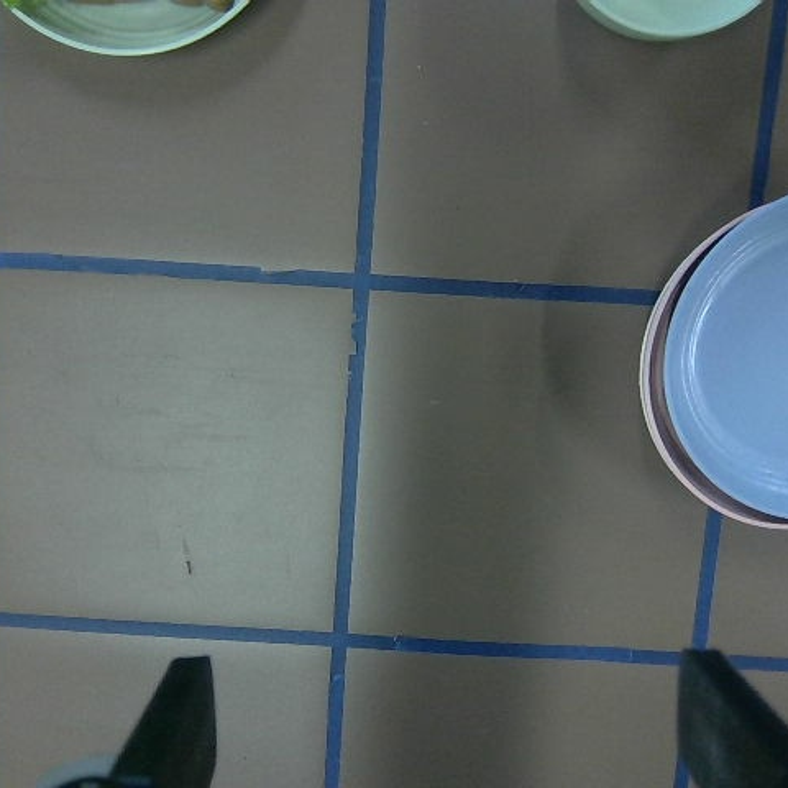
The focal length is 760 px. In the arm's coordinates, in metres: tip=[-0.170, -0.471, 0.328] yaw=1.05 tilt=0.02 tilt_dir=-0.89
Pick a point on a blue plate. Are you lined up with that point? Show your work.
Blue plate: at (783, 343)
Spot straight below the gripper: (405, 419)
Offset right in the picture ≈ 0.239 m
Offset up in the picture ≈ 0.048 m
Picture right, in the arm's axes = (cos(yaw), sin(yaw)) = (cos(1.05), sin(1.05)) = (0.498, 0.867)
Picture up, in the arm's axes = (-sin(yaw), cos(yaw)) = (-0.867, 0.498)
Move = offset right × picture right + offset up × picture up = 0.239 × (0.498, 0.867) + 0.048 × (-0.867, 0.498) = (0.077, 0.231) m
New position = tip + move = (-0.170, -0.471) + (0.077, 0.231) = (-0.093, -0.240) m
Distance to move = √(0.077² + 0.231²) = 0.243 m
Lined up (within 0.02 m)? 0.243 ≥ 0.02, so no
